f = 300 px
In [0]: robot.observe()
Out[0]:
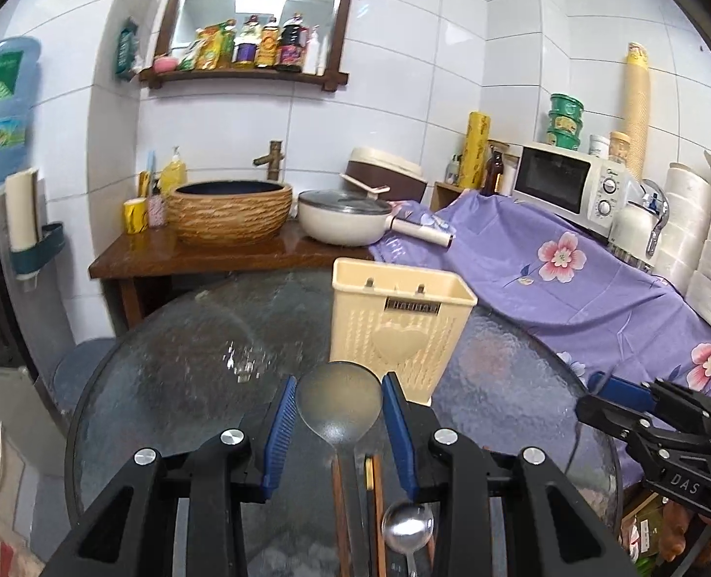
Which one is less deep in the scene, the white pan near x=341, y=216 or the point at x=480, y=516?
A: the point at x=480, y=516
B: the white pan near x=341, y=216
A
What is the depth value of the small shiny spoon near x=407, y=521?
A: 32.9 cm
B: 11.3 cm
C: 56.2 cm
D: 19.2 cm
D
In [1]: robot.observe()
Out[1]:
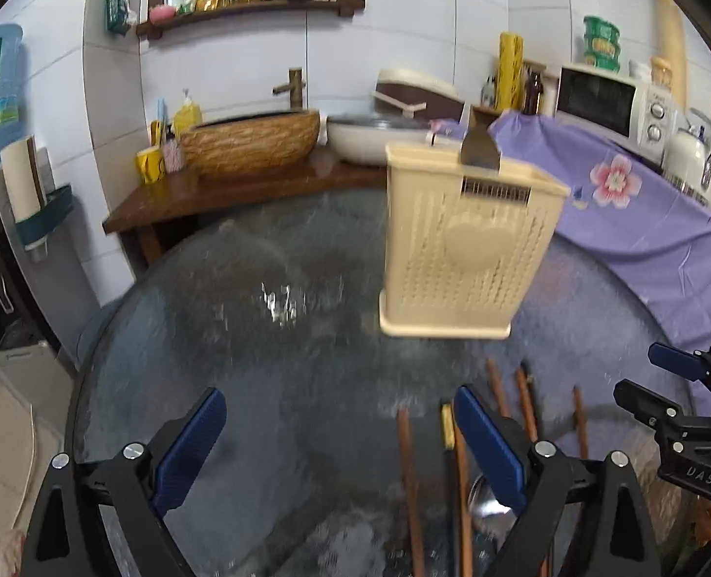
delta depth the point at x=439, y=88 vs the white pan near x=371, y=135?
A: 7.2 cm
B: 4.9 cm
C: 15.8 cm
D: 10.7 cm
C
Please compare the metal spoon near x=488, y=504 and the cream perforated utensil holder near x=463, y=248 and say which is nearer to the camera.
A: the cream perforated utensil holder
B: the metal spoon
B
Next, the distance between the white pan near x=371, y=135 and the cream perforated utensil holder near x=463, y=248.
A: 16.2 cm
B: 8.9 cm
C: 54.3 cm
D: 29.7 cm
C
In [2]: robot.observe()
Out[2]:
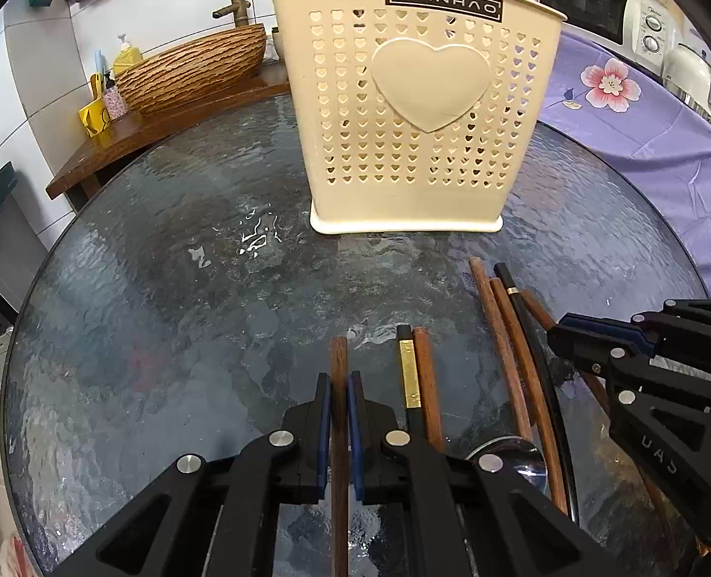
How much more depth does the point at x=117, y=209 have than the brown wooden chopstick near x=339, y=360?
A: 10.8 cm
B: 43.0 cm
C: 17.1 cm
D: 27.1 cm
A
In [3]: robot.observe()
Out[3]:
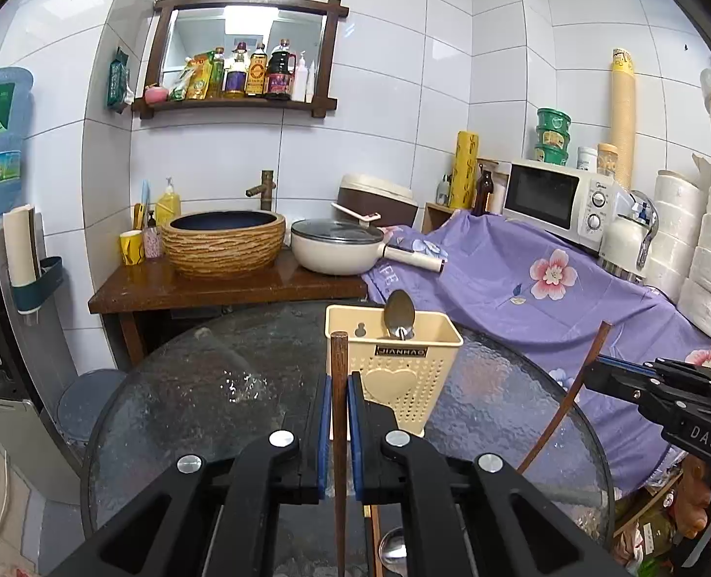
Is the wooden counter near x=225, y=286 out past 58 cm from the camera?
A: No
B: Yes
B
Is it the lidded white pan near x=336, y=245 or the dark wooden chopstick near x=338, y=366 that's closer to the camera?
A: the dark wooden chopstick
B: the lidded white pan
A
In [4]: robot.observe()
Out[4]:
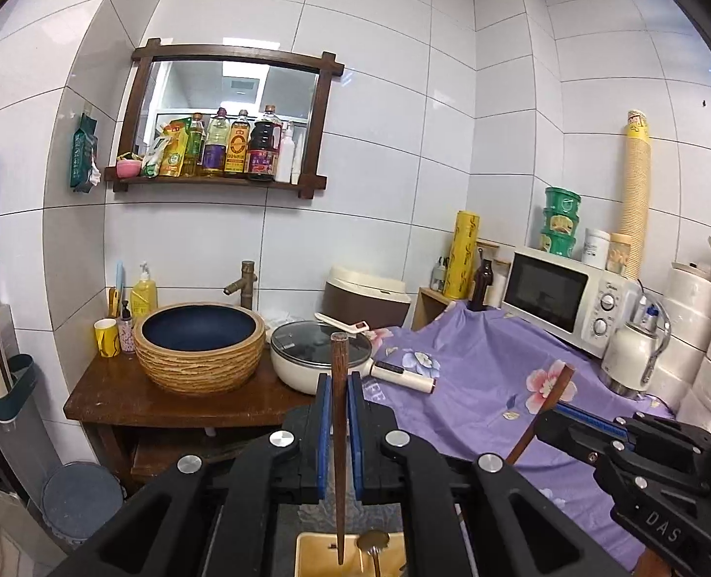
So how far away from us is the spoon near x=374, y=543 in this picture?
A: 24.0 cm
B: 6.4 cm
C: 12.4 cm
A
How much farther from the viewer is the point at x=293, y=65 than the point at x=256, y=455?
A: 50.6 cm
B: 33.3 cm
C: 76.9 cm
C
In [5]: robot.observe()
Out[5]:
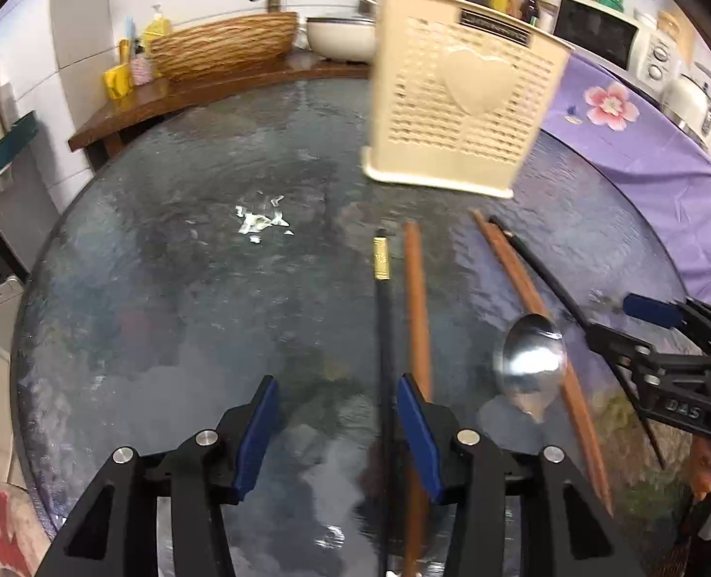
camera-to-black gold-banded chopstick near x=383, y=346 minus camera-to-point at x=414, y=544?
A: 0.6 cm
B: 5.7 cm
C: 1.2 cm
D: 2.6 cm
B
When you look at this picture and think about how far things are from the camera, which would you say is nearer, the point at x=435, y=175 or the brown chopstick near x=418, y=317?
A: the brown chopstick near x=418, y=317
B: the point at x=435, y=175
A
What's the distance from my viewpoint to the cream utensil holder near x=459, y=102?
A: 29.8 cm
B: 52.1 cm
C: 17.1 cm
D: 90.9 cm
C
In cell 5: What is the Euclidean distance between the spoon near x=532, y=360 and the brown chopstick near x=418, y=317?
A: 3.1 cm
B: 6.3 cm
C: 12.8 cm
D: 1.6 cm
B
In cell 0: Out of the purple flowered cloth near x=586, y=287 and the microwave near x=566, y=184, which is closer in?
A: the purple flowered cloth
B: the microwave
A
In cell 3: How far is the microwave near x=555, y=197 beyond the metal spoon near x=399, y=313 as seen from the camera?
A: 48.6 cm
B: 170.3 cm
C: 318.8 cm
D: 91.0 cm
A
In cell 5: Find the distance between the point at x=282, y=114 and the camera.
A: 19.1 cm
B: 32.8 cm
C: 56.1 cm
B
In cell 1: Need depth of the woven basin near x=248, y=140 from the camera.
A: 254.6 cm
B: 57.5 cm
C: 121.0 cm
B
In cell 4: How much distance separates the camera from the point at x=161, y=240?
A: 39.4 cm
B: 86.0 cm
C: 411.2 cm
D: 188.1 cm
B
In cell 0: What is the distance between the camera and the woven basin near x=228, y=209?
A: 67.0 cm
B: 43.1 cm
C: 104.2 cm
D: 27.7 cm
A
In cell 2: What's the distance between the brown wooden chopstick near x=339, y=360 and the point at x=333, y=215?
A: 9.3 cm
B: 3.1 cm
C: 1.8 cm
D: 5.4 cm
A
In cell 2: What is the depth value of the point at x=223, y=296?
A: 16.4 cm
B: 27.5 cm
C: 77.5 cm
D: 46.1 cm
A
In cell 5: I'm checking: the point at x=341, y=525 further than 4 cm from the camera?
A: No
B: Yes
B
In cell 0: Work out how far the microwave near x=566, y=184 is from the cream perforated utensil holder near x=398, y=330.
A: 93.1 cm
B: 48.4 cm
A
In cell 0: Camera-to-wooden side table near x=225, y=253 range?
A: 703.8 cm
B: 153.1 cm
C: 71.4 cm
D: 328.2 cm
C
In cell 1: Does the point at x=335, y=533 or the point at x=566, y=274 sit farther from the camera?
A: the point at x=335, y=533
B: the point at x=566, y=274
B
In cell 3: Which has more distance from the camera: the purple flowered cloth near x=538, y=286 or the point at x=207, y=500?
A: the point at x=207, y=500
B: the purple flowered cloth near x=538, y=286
B
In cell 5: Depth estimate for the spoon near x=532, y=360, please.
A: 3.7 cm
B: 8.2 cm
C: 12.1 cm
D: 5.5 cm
C
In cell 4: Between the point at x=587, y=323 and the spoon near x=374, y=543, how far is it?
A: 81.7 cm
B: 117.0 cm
A
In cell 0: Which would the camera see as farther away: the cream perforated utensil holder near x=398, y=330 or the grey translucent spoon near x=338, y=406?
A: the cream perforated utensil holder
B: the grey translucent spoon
A
